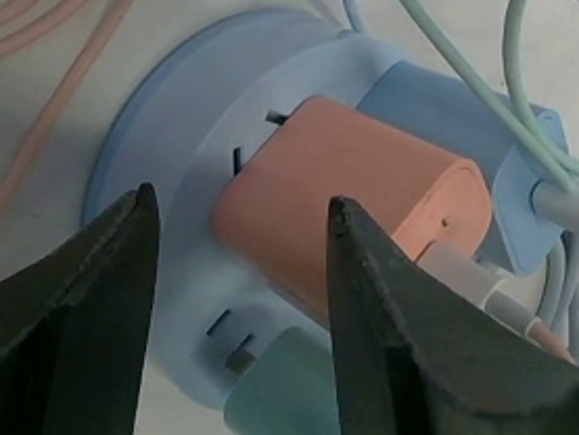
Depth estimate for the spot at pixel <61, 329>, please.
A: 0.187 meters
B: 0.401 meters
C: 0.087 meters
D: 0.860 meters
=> C
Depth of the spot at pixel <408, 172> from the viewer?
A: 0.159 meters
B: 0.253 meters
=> A
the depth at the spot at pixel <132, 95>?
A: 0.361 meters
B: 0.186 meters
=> B
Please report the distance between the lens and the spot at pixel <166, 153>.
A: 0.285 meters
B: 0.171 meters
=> B
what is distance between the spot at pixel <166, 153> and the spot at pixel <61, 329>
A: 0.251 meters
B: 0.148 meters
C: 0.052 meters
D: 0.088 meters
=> D
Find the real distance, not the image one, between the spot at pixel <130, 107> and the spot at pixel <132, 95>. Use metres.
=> 0.004 meters
